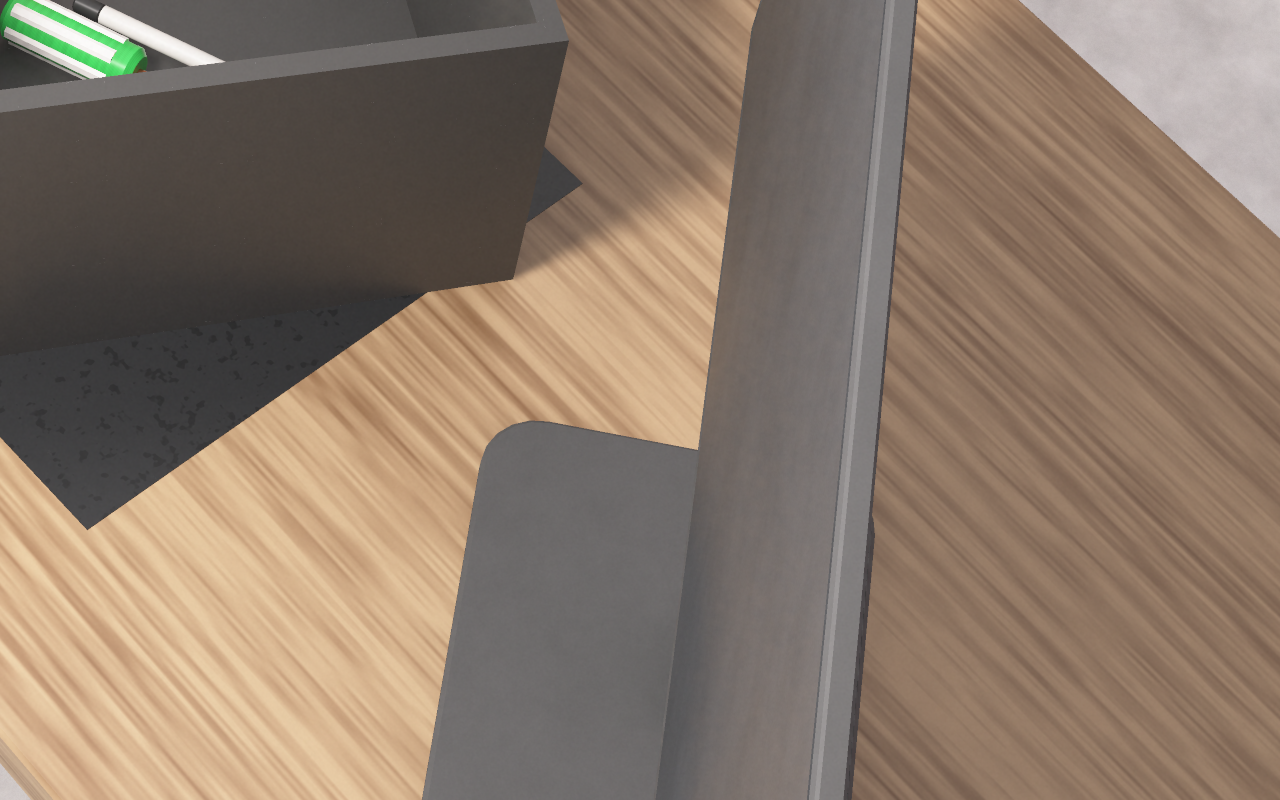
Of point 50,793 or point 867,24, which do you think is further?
point 50,793

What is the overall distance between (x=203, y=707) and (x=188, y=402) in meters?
0.141

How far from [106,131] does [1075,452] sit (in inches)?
17.77

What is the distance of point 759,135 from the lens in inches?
46.42

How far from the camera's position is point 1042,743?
1.248 m

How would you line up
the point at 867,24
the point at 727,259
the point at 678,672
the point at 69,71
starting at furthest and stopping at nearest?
the point at 69,71, the point at 727,259, the point at 678,672, the point at 867,24

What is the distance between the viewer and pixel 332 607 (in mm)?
1227

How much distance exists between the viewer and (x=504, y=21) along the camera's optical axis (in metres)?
1.231

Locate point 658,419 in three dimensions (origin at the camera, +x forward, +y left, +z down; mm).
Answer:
(1300, -8, 8)

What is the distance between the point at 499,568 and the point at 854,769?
16.7 centimetres

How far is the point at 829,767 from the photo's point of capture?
74.4cm

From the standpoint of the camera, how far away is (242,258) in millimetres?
1250

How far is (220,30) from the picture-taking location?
1366 millimetres

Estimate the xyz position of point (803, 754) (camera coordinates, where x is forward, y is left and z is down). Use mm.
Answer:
(768, -42, 90)

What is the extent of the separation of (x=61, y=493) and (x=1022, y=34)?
1.701 feet

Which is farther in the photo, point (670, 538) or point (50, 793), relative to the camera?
point (670, 538)

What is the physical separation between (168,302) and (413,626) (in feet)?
0.568

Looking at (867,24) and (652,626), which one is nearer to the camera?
(867,24)

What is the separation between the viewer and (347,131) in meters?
1.193

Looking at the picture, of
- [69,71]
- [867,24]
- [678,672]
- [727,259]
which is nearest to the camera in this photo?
[867,24]

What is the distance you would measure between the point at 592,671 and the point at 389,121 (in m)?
0.236

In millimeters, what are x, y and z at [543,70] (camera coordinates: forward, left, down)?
(1195, 38, -131)

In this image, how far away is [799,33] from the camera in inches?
43.48
